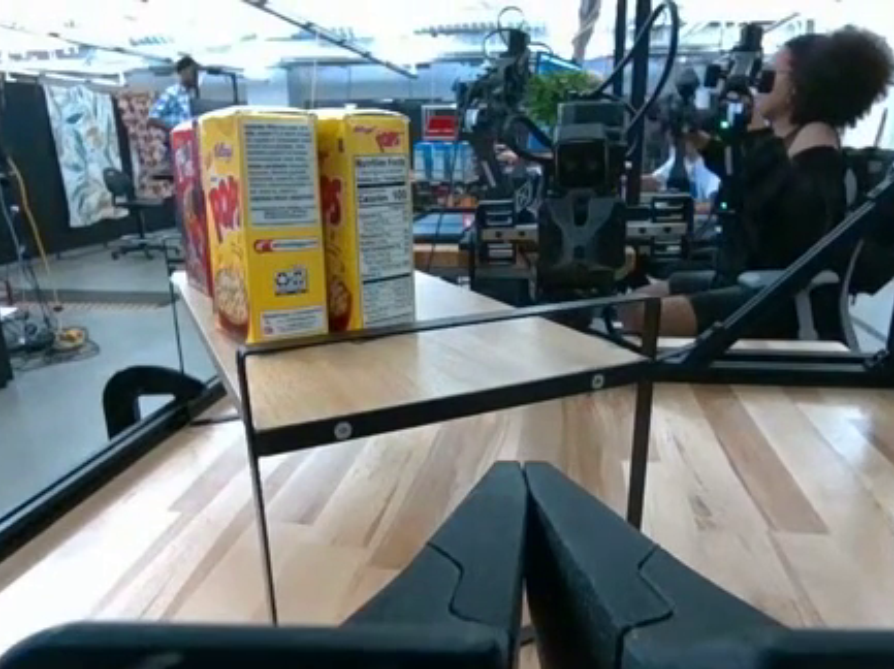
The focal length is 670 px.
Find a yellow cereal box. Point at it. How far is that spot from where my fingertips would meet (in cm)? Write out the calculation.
Where the fingertips would meet: pixel (529, 493), depth ~ 11.0 cm
Yellow cereal box: pixel (259, 141), depth ~ 32.3 cm
Forward = object depth - fingertip depth = 32.3 - 11.0 = 21.3 cm
Right of the fingertips ~ -11.1 cm
Down from the fingertips ~ -13.3 cm
Straight-line distance = sqrt(forward**2 + right**2 + down**2) = sqrt(21.3**2 + (-11.1)**2 + (-13.3)**2) = 27.5 cm
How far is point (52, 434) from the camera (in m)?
2.70
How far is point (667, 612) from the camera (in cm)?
6.0
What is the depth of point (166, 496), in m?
0.51
